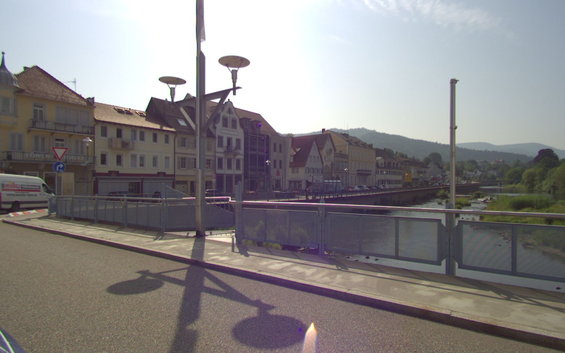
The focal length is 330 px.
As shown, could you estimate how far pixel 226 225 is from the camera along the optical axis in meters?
10.00

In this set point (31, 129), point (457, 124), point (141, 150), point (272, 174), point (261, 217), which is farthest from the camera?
point (272, 174)

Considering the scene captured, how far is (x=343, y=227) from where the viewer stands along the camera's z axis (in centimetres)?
631

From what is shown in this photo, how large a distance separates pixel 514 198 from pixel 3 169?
71.8m

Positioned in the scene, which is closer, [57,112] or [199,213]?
[199,213]

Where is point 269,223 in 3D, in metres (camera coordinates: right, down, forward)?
(-0.31, 1.01, 7.34)

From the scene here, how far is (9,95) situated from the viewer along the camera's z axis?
1164 inches

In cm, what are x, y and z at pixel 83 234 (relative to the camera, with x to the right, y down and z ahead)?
(-607, 170, 978)

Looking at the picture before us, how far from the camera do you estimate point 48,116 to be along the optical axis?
32.7m

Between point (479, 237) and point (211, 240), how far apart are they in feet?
74.4

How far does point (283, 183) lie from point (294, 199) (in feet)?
123

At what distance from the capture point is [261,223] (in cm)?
742

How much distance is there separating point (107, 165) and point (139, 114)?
10.8m

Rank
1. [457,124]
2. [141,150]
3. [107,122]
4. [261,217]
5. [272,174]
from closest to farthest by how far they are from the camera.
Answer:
1. [457,124]
2. [261,217]
3. [107,122]
4. [141,150]
5. [272,174]

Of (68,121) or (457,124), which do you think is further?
(68,121)

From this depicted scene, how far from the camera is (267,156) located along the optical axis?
65509 millimetres

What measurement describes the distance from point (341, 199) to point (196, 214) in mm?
44407

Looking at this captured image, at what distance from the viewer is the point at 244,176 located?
2364 inches

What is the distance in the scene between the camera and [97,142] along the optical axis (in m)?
36.7

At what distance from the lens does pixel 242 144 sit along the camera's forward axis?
5751cm

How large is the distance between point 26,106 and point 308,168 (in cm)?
5526

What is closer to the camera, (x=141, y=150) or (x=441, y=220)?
(x=441, y=220)

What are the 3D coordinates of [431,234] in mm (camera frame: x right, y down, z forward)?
(2372, 895, 5400)
